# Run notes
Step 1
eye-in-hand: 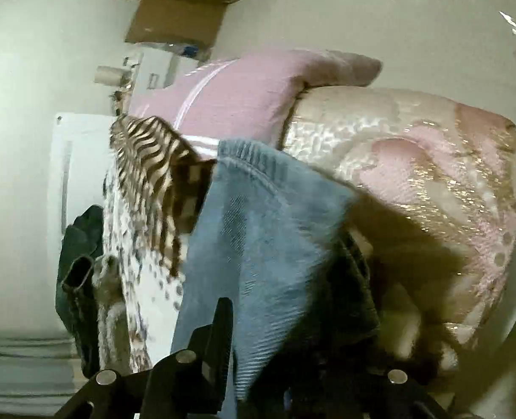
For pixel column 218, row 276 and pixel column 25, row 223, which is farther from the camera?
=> Pixel column 25, row 223
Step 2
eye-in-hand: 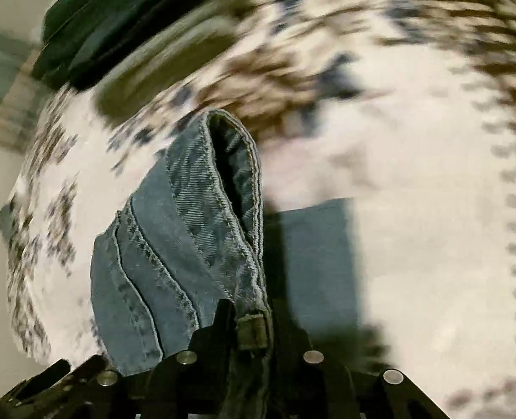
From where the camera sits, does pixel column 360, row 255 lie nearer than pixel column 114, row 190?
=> Yes
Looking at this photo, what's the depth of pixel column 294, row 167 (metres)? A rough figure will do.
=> 0.2 m
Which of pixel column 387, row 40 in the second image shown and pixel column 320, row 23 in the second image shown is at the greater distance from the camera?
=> Pixel column 320, row 23 in the second image shown
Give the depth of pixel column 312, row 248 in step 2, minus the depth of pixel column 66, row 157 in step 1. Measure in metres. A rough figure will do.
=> -1.2 m
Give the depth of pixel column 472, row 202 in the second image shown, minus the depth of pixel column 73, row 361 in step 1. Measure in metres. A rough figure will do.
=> -1.3 m
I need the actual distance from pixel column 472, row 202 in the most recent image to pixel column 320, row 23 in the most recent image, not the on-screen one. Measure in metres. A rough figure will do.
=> 0.2 m
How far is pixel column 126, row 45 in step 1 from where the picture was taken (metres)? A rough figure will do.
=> 1.4 m
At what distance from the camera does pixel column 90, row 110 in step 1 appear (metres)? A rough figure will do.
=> 1.5 m
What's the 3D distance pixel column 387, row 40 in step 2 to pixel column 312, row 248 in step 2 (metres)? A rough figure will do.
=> 0.2 m
